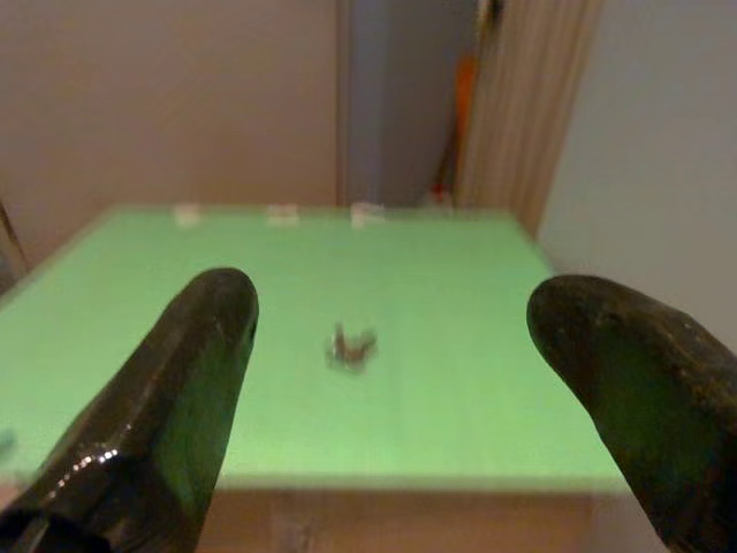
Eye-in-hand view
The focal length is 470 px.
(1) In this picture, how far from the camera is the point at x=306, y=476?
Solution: Its depth is about 29.5 centimetres.
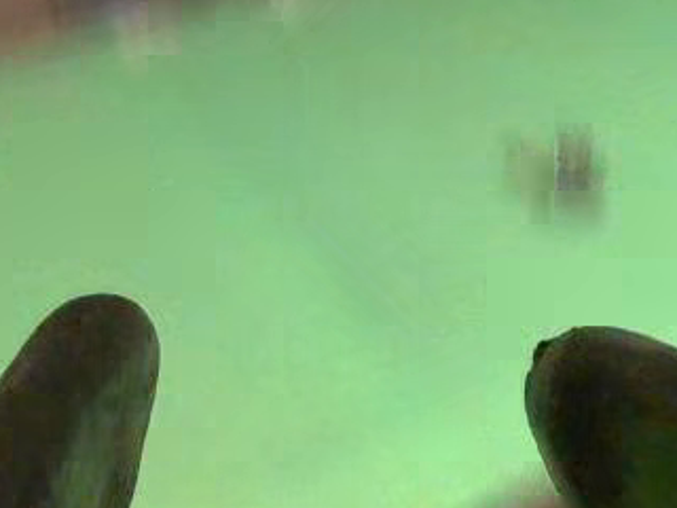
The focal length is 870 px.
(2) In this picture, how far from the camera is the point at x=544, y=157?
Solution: Its depth is about 40.7 centimetres.
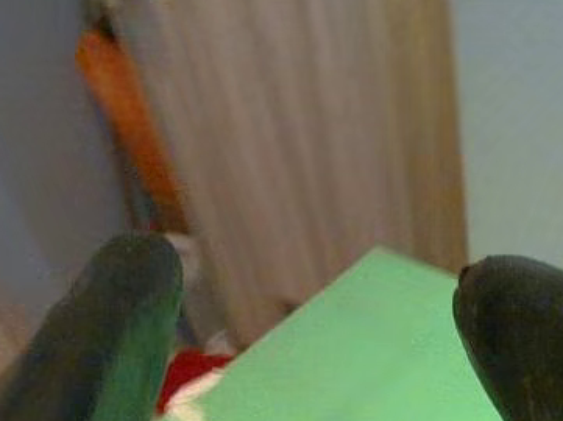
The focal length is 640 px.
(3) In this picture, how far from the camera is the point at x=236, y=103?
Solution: Its depth is about 72.1 centimetres.
